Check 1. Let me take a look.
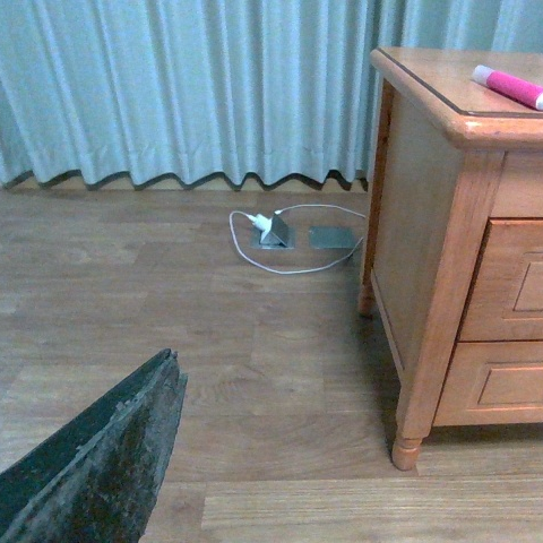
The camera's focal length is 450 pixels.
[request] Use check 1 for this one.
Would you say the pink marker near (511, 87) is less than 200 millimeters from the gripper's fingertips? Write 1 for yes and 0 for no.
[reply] 0
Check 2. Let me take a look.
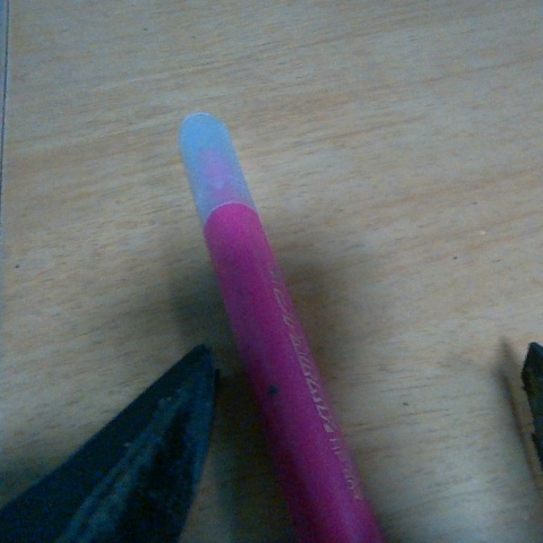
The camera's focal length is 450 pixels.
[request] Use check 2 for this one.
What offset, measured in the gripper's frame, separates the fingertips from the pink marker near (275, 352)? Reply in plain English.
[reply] Go 20 millimeters left, 3 millimeters up and 1 millimeter back.
